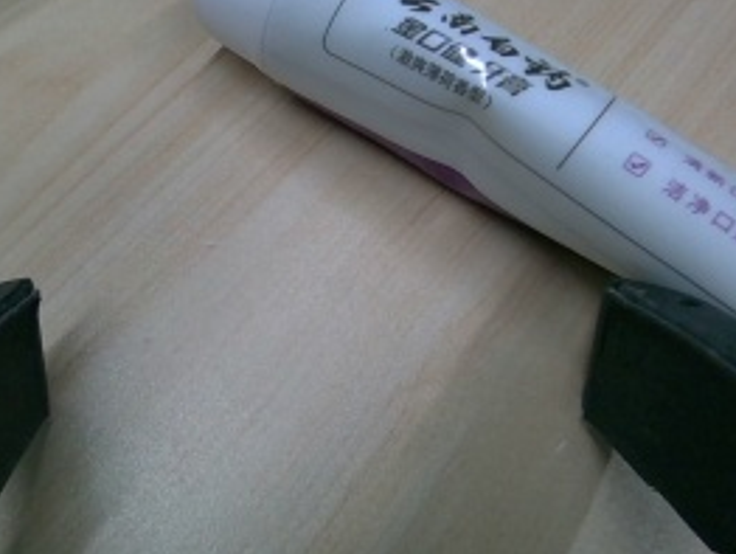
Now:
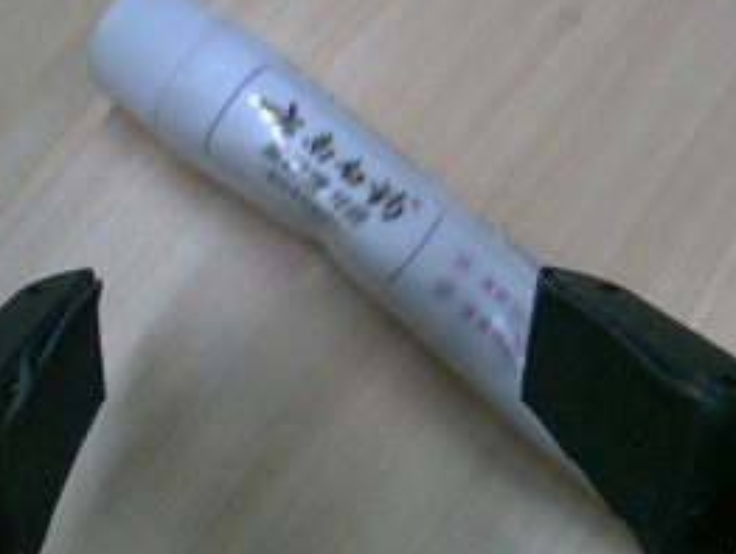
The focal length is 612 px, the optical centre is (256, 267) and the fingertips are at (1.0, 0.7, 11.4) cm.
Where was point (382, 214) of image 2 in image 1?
[545, 83]
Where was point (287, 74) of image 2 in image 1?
out of view
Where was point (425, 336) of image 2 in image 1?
[612, 238]
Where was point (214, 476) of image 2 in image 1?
[331, 456]
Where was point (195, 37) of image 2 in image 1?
out of view
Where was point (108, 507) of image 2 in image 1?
[184, 493]
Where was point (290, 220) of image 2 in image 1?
[419, 141]
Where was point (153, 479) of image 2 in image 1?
[247, 458]
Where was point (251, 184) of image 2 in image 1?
[379, 79]
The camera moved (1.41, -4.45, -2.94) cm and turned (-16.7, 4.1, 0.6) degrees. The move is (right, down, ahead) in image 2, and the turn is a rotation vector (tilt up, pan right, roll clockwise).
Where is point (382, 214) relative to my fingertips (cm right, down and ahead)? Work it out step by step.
In image 1: (545, 83)
Lens distortion: small
Corrected for the turn = (545, 83) rotated by (16.7, -4.1, -0.6) degrees = (527, -130)
Parallax in y = -130 - 214 = -344 px
Pixels from centre = -130 - 267 = -397 px
Depth = (focal length * move down - pixels from centre * move ahead) / parallax = (612 * (-4.45) - (-397) * (-2.94)) / (-344) = (-2723.4 - 1167.18) / (-344) = -3890.58 / (-344) = 11.3 cm
Right of the camera = (x - centre x) * depth / focal length = (382 - 256) * 11.3 / 612 = 2.3 cm
Down from the camera = (y - centre y) * depth / focal length = (214 - 267) * 11.3 / 612 = -1.0 cm
From the fingertips = (right, down, depth) - fingertips = (2.3, -1.0, 11.3) - (1.0, 0.7, 11.4) = (1.3, -1.7, -0.1) cm
Is that point where the fingertips would close? maybe
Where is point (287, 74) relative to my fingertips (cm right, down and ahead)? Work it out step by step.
In image 1: out of view, so can't triangulate
Depth by eye: about 12.0 cm
Right of the camera = (x - centre x) * depth / focal length = (287 - 256) * 12.0 / 612 = 0.6 cm
Down from the camera = (y - centre y) * depth / focal length = (74 - 267) * 12.0 / 612 = -3.8 cm
From the fingertips = (right, down, depth) - fingertips = (0.6, -3.8, 12.0) - (1.0, 0.7, 11.4) = (-0.4, -4.5, 0.6) cm
Is that point where the fingertips would close? no
